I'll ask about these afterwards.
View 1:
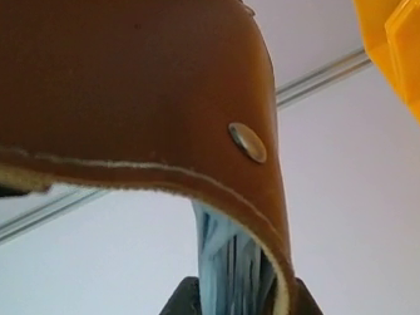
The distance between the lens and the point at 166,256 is 86.0 cm.
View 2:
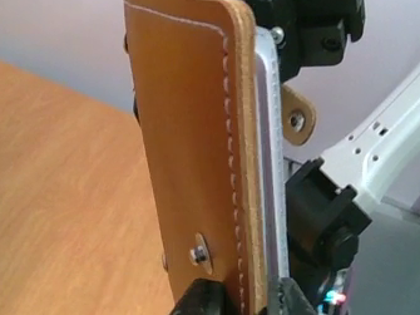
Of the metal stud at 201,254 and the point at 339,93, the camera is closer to the metal stud at 201,254.
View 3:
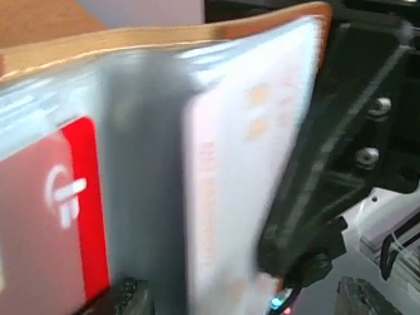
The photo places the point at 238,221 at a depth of 10.8 cm.
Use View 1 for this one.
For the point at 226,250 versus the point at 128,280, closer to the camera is the point at 226,250.
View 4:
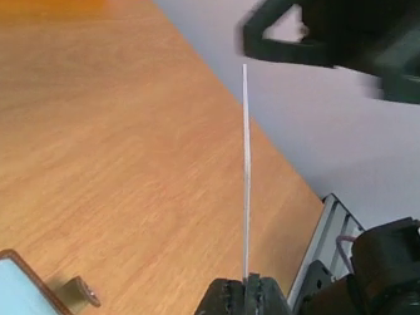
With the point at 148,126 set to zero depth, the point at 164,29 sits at 19.3 cm.
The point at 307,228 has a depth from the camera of 67.4 cm.
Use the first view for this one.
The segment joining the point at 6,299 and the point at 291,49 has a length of 71.0 cm.
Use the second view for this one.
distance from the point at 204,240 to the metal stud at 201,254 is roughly 0.4 cm
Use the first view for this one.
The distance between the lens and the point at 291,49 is 85.3 cm.
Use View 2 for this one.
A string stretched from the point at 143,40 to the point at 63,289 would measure 39.7 cm.
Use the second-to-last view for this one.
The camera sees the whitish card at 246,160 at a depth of 10.4 cm.
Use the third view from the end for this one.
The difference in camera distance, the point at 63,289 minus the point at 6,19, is -31.7 cm.
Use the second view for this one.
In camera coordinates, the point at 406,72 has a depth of 72.3 cm.
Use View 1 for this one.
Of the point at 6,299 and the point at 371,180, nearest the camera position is the point at 371,180.
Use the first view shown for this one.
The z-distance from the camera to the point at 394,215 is 71.1 cm.
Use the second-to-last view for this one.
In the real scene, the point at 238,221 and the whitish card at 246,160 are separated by 1.4 cm, point to point.
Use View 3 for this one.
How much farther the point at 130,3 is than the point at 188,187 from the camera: 66.3 cm.
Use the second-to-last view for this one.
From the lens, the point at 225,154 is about 9.4 cm away.
